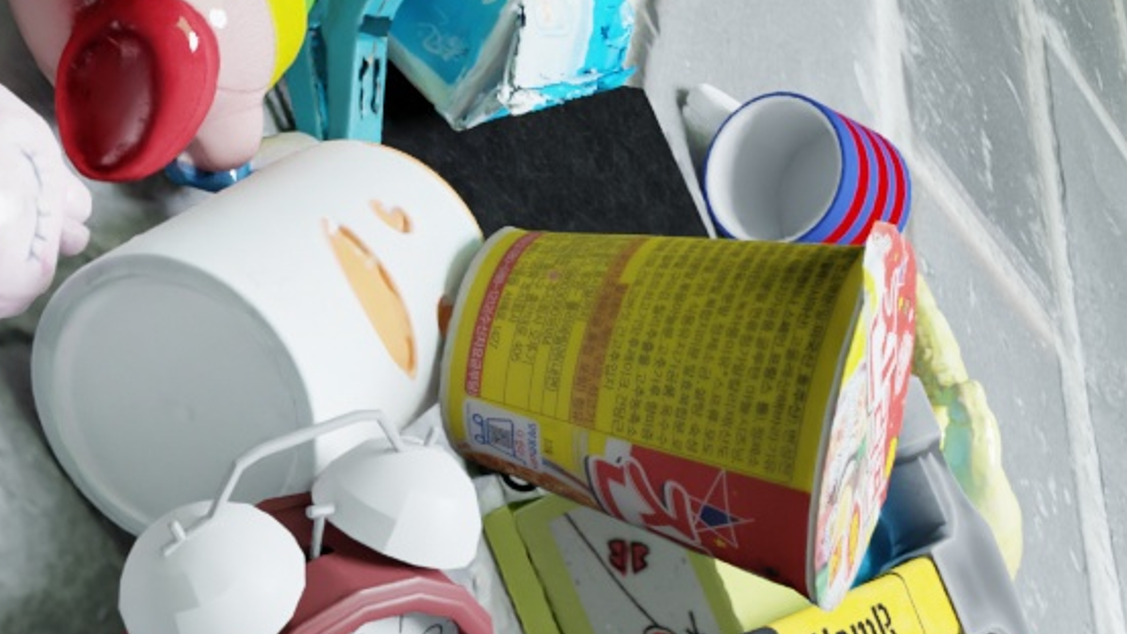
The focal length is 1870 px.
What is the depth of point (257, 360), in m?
0.455
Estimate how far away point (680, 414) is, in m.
0.461
